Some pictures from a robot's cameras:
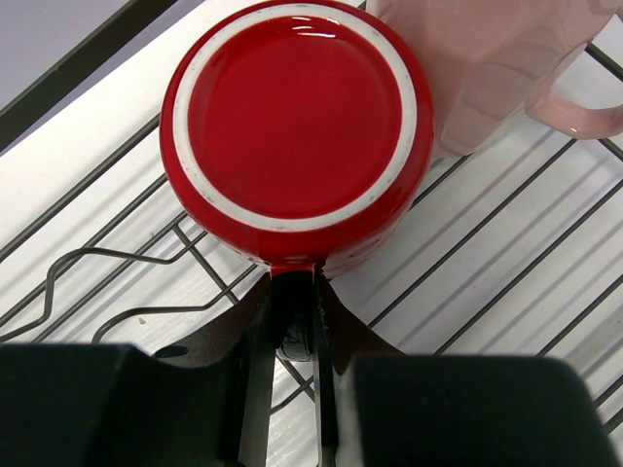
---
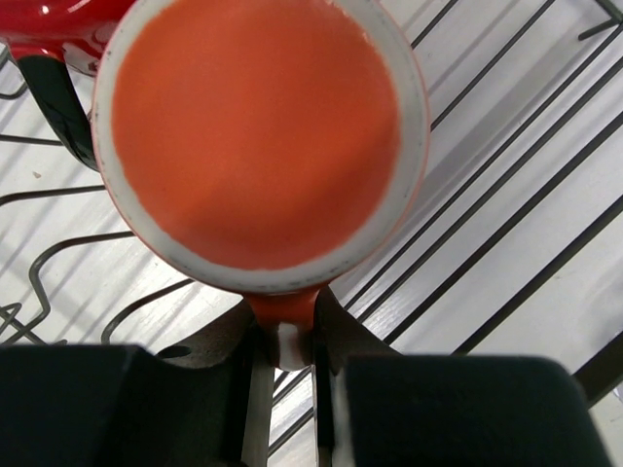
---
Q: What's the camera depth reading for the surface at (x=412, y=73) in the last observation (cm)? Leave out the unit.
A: 7.2
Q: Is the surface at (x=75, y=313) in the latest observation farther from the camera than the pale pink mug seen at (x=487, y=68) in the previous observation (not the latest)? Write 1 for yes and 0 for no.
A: 1
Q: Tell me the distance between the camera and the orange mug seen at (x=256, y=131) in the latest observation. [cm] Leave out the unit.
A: 7.1
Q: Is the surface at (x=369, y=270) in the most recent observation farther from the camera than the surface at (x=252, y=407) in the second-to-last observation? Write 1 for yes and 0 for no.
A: 1
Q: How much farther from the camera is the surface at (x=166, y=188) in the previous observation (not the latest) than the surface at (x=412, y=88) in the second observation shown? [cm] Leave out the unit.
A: 15.4
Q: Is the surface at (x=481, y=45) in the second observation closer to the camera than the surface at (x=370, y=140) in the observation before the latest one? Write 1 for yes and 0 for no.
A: 0
